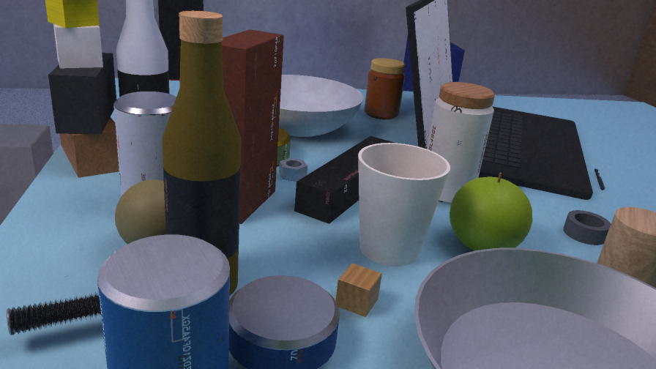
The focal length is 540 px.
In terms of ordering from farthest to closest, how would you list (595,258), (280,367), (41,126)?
(41,126) > (595,258) > (280,367)

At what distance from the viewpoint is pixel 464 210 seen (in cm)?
54.4

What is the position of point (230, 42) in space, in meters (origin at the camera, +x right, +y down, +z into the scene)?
(-0.093, -0.134, 0.515)

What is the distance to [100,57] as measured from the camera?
0.63 metres

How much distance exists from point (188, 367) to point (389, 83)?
68.5 cm

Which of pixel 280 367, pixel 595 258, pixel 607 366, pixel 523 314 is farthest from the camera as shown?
pixel 595 258

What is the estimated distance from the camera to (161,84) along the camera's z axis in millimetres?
665

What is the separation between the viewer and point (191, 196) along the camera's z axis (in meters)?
0.41

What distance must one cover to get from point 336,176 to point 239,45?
0.19 meters

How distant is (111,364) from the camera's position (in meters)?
0.32

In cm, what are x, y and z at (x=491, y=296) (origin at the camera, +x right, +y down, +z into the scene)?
(14.7, 10.0, 48.7)

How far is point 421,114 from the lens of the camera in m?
0.74

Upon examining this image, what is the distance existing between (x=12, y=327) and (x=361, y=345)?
0.827 feet

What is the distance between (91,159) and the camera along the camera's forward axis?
0.64 metres

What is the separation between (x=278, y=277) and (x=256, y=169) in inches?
6.86

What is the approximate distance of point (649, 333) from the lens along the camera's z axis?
1.478ft

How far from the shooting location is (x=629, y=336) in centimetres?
46.0

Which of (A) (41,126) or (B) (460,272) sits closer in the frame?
(B) (460,272)

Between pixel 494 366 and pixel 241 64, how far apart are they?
0.34 metres

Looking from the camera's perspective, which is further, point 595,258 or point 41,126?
point 41,126

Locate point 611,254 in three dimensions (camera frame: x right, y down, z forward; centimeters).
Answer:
(27.4, 6.8, 52.5)

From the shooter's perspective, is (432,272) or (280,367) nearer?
(280,367)

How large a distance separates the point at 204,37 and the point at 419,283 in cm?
29.3
